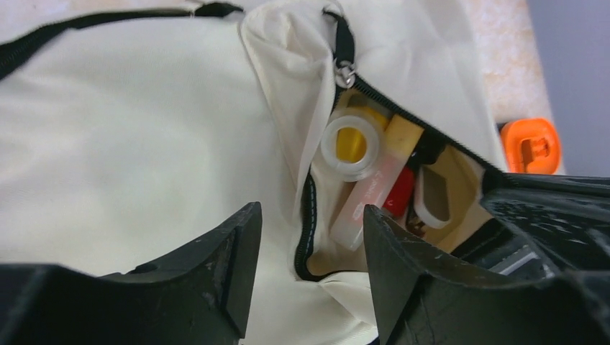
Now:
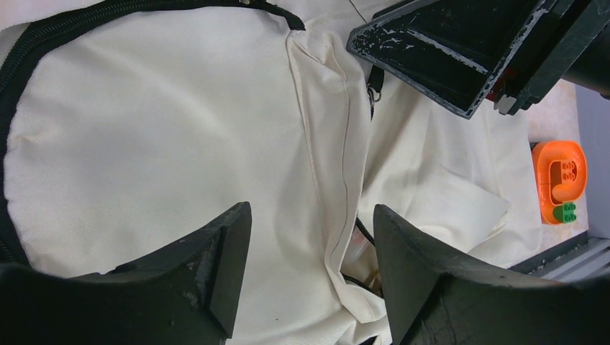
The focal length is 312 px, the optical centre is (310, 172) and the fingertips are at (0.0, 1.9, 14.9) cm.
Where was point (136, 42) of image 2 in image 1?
[78, 65]
